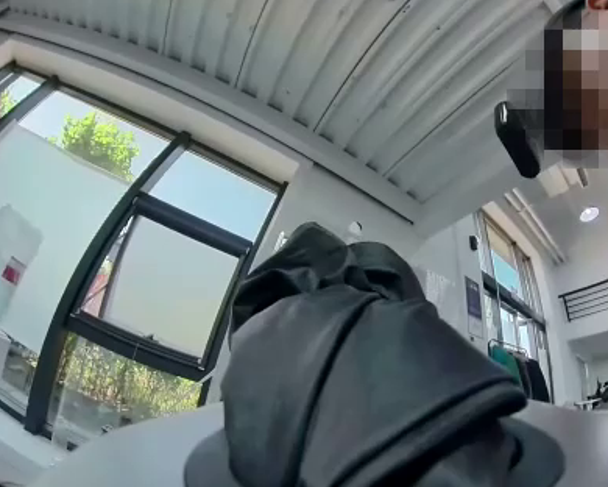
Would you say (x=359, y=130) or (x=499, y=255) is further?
(x=499, y=255)

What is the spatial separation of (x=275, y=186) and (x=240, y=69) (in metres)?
0.963

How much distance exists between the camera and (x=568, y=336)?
3263 millimetres

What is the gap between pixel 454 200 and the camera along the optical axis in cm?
179.4

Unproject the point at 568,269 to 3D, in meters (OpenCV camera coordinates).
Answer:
(7.281, 0.515, 3.914)

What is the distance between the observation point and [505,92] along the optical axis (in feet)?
3.776

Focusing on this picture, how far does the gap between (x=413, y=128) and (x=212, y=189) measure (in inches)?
64.36

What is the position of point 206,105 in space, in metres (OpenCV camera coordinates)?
(-0.779, -1.036, 1.737)

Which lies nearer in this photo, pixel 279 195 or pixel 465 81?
pixel 465 81

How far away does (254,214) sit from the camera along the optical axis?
1.925 m

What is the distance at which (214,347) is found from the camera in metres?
1.357

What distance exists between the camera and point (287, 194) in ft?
5.568

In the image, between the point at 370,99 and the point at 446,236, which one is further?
the point at 446,236

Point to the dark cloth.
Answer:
(351, 391)

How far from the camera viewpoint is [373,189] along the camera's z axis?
78.86 inches

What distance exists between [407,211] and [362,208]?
49.4 cm

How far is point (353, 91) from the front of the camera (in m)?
1.609

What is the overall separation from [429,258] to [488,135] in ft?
4.143
